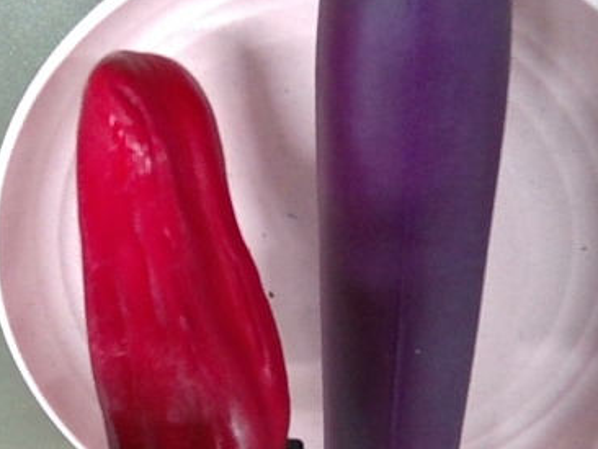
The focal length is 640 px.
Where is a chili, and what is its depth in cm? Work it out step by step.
Pixel: (178, 384)
Edge pixels: (92, 362), (277, 331)
Apparent span = √((277 − 92)² + (362 − 331)²) = 188 px
Physical span ≈ 3.6 cm
Distance from the camera = focal length × physical span ÷ apparent span = 640 × 3.6 ÷ 188 = 12.3 cm
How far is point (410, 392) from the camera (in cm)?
15.0
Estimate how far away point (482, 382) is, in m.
0.208
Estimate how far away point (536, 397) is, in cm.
20.5
